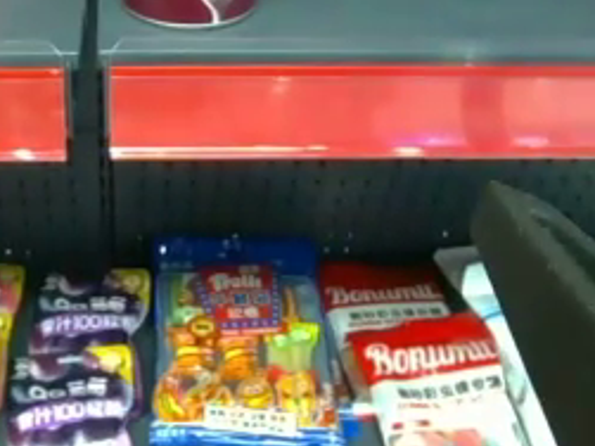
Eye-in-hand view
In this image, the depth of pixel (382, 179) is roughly 80.7 centimeters.
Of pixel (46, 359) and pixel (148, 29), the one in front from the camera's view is pixel (148, 29).
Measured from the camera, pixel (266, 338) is 71.3 centimeters away.
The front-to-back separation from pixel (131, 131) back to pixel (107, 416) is 30.9 centimeters.
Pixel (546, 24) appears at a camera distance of 37.4 centimeters.
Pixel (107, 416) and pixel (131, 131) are 38.2 centimeters apart.
